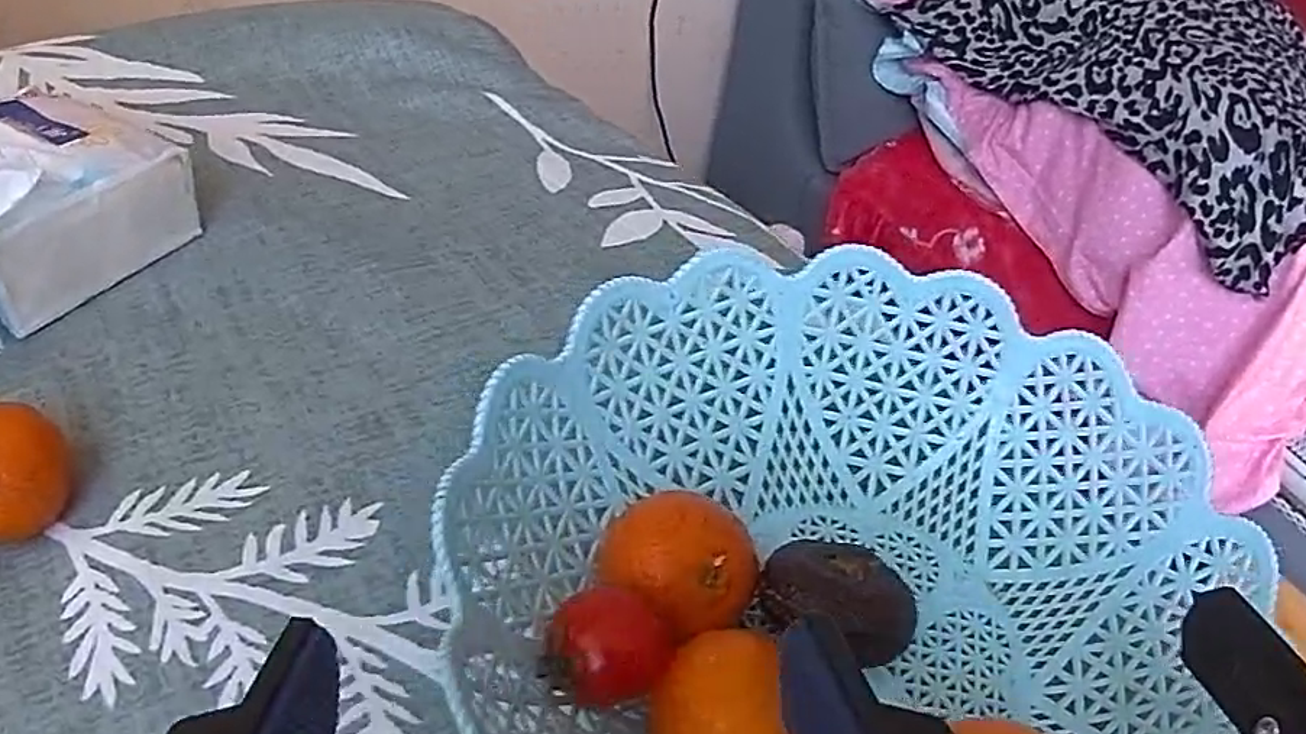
If an object at the centre and the light blue lattice basket @ (853,397) were listed from right to left, would the light blue lattice basket @ (853,397) be listed before or after the centre object? Format: JSON
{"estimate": "before"}
Is it true that the part of the light blue lattice basket @ (853,397) is anywhere but the right half of the image? Format: JSON
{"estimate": "no"}
